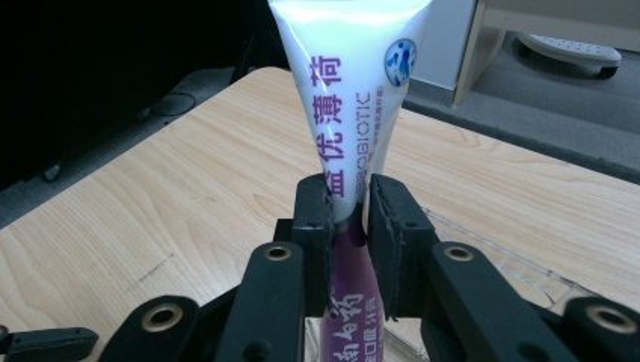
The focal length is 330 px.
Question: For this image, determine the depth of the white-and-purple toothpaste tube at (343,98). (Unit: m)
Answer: 0.082 m

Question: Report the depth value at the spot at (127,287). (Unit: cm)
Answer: 23.6 cm

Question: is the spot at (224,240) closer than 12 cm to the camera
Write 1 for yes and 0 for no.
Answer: 0

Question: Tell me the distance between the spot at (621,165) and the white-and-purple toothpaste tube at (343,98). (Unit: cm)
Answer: 137.3 cm

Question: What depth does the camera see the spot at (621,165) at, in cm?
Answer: 105.3 cm

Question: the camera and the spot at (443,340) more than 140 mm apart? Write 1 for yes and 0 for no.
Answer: 0

